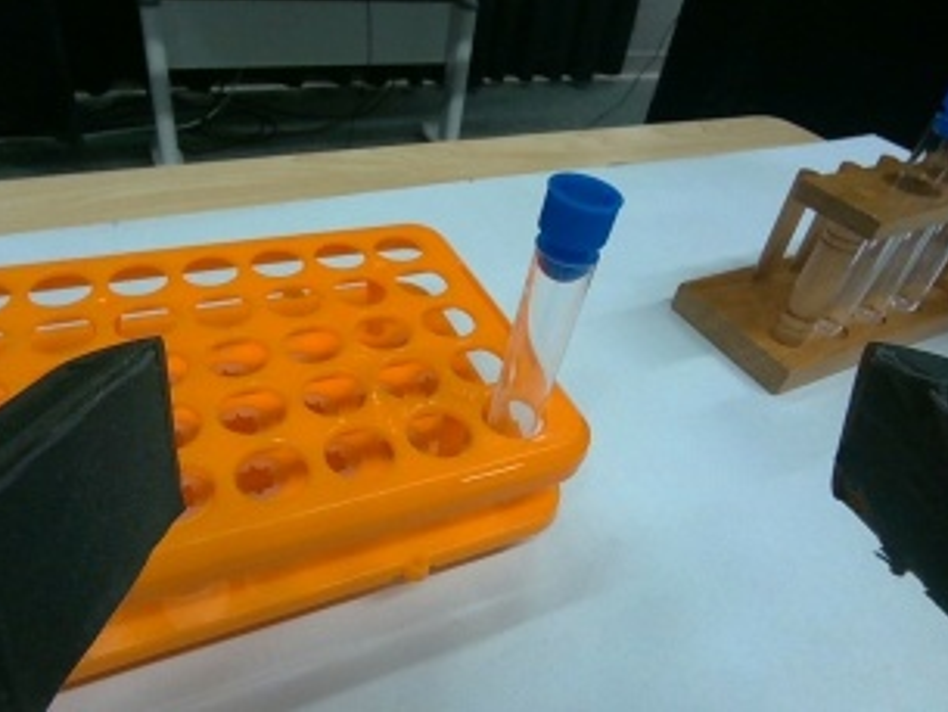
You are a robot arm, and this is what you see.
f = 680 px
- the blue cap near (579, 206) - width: 1.4 centimeters
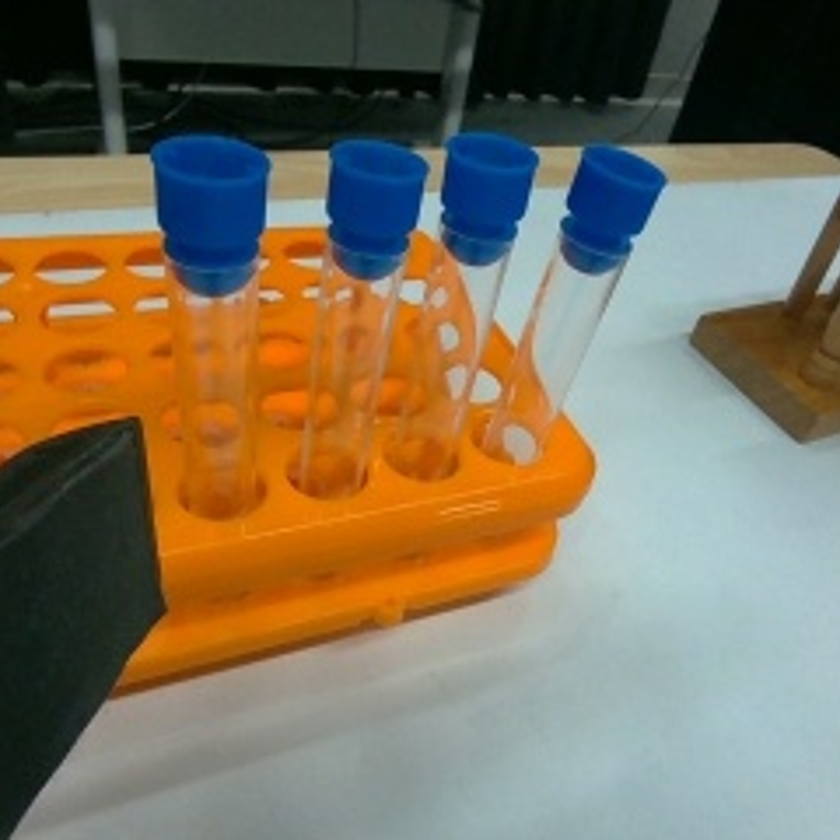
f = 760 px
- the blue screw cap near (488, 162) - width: 1.5 centimeters
